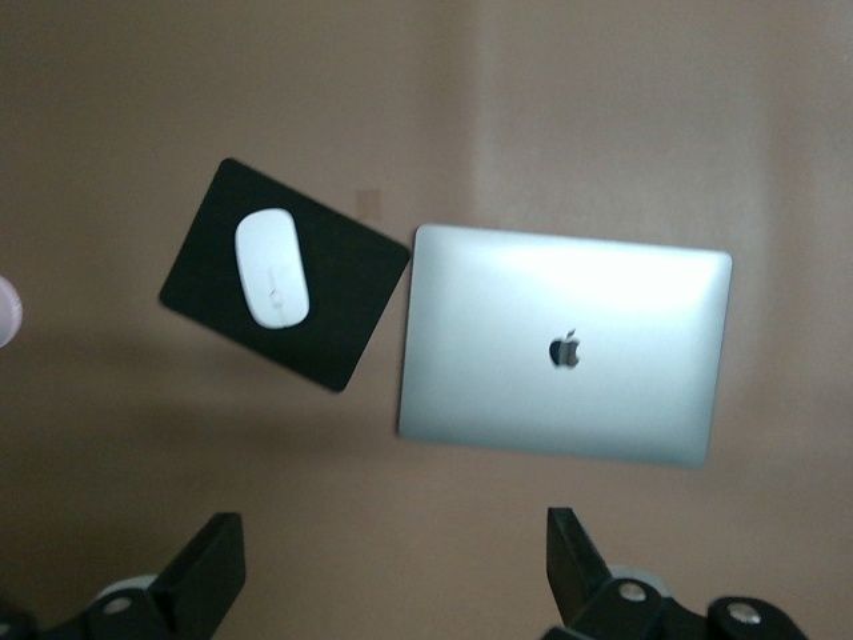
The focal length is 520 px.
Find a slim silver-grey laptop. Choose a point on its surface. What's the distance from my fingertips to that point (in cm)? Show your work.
Where the fingertips would meet: at (398, 520), depth ≈ 16.4 cm
Slim silver-grey laptop: at (552, 343), depth ≈ 49.9 cm
Forward = object depth − fingertip depth = 49.9 − 16.4 = 33.5 cm
Right of the fingertips ≈ 12.8 cm
Down from the fingertips ≈ -4.5 cm
Total distance = √(forward² + right² + down²) = √(33.5² + 12.8² + (-4.5)²) = 36.1 cm
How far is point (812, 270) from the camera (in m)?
0.494
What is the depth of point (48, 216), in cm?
50.7
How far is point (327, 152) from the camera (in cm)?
49.6
